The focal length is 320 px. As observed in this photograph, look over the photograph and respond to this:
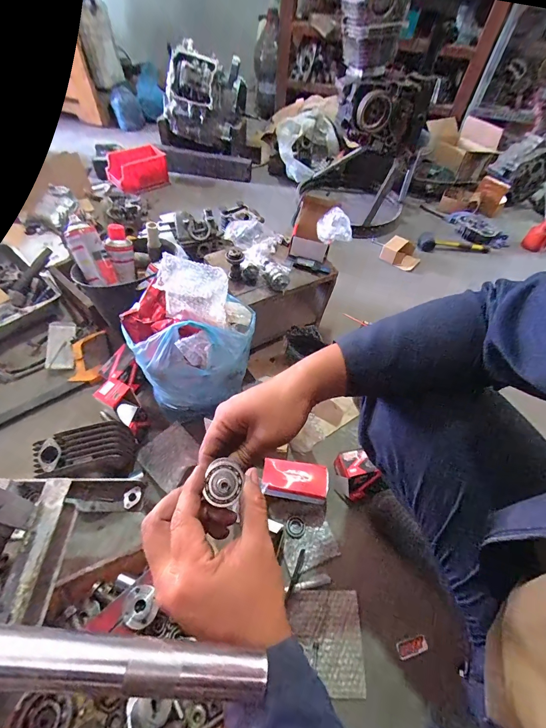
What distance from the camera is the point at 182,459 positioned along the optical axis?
25.48 inches

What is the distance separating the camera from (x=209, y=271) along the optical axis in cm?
58.7

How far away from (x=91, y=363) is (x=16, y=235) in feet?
2.436

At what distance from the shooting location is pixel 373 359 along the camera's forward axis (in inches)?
15.70

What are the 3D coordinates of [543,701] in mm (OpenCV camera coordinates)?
(170, 212, 201)

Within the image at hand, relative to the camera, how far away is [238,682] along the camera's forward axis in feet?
0.613

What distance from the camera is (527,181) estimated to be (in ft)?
4.809

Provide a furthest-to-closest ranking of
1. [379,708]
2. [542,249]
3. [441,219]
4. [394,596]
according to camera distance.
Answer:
1. [441,219]
2. [542,249]
3. [394,596]
4. [379,708]

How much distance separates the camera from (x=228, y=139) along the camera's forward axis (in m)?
1.436

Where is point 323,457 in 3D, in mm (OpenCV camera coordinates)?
(113, 207, 711)

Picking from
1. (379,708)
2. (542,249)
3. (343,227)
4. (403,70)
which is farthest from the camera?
(542,249)

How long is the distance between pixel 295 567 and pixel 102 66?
8.132 feet

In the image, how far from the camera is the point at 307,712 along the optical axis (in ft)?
0.662

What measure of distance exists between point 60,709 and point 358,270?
130.6 centimetres

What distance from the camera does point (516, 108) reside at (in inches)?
60.39

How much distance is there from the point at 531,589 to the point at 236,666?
21.8cm

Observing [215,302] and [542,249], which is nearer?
[215,302]

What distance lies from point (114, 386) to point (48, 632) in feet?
1.883

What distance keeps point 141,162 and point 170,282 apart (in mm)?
1146

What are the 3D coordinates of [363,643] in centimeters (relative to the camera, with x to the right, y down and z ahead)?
(15.0, 46.5, 53.2)

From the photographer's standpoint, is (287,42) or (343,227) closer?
(343,227)

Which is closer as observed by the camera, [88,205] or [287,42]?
[88,205]

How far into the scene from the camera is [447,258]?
1.228 metres
